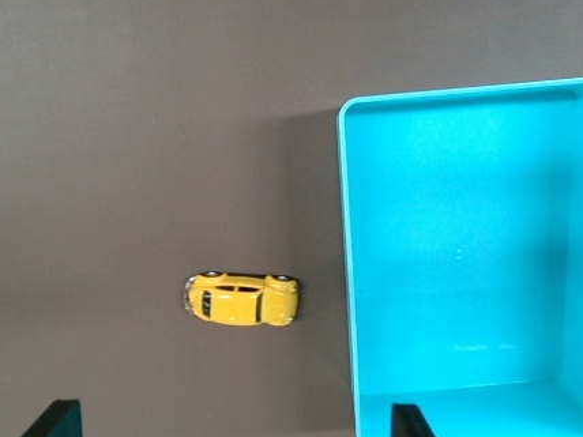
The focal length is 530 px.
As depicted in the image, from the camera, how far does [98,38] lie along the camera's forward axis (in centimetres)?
47.1

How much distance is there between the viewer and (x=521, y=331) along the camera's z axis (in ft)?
1.773

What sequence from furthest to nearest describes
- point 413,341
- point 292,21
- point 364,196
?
1. point 413,341
2. point 364,196
3. point 292,21

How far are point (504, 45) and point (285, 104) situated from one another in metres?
0.206

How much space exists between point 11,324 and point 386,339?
15.08 inches

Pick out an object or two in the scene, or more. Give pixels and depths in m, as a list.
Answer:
- car [241, 300]: 0.493 m

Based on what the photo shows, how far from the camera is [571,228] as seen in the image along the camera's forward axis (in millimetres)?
507

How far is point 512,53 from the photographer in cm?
48.5

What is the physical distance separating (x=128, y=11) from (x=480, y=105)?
33.0 cm

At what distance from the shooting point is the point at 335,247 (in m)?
0.519

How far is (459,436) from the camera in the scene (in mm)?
481

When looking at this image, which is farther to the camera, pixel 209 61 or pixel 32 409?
pixel 32 409

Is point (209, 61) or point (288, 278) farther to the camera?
point (288, 278)

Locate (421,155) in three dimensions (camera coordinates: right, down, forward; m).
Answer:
(0.122, -0.059, 0.501)

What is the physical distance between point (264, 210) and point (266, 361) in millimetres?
159

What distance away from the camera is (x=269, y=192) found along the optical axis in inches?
19.92

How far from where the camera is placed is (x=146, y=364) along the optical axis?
54.0cm

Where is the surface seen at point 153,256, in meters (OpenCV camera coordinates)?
(-0.137, 0.038, 0.516)
